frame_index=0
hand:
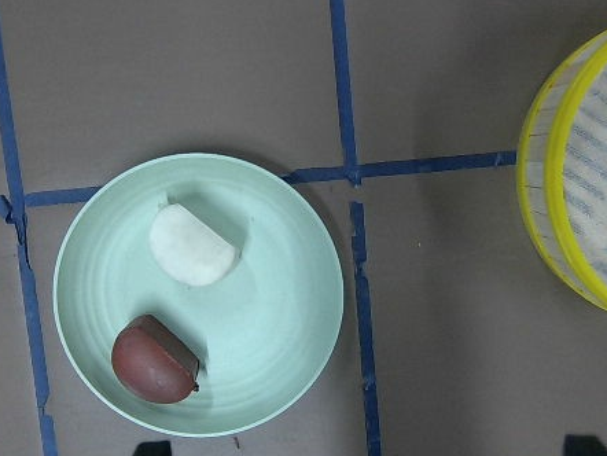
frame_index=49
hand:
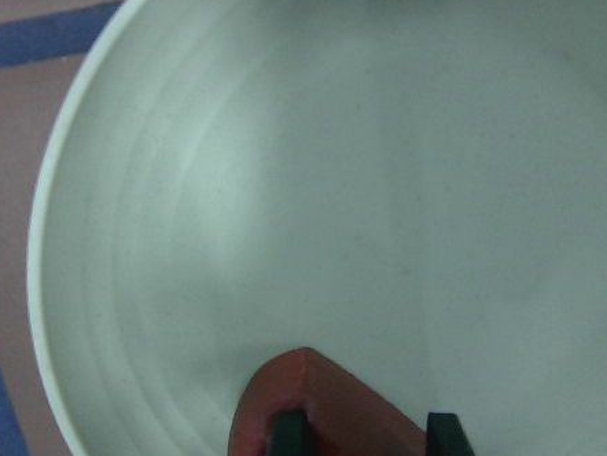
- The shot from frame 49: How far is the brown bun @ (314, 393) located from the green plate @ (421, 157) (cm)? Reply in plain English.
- Around 7.0 cm, point to point.
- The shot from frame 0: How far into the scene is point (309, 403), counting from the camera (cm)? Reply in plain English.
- 47.9 cm or so.
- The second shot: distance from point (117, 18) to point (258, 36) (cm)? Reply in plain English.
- Just about 3.5 cm.
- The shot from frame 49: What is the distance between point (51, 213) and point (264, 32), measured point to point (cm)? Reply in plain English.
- About 6.9 cm apart.
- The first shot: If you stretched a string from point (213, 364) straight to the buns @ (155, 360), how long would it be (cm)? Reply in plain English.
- roughly 5.0 cm
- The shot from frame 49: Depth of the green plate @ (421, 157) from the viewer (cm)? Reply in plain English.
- 17.4 cm, roughly.
